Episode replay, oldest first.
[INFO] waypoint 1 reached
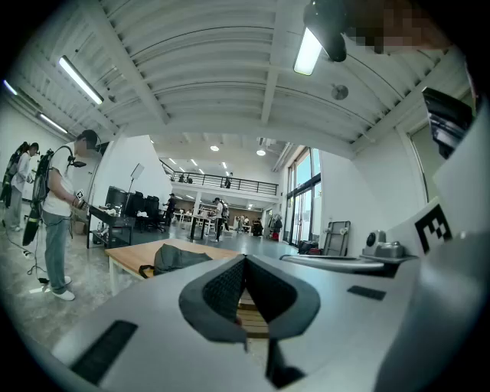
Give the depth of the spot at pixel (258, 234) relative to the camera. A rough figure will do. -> 21 ft
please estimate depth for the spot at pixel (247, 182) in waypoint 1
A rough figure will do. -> 21 ft
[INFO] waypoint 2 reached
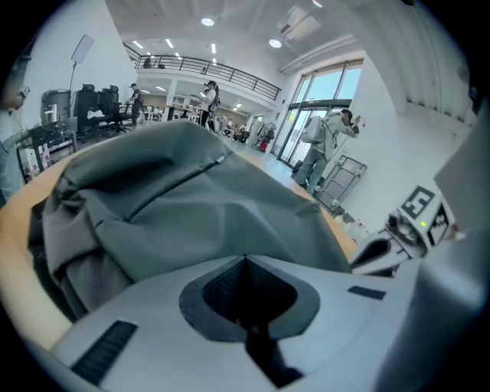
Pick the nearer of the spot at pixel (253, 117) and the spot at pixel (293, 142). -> The spot at pixel (293, 142)
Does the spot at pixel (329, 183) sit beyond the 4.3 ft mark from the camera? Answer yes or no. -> Yes
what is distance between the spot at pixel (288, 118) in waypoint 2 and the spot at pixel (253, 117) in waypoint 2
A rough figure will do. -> 6 ft
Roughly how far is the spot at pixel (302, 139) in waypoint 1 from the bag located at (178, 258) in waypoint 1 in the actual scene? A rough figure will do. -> 8 ft
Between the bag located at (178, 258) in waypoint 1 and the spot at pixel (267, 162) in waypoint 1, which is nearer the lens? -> The bag located at (178, 258) in waypoint 1
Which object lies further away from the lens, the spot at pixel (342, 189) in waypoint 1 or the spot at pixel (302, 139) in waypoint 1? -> The spot at pixel (342, 189) in waypoint 1
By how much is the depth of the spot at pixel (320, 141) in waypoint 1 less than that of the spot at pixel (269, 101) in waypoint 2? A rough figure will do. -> 9 ft
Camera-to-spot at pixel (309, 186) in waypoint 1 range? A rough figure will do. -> 14 ft
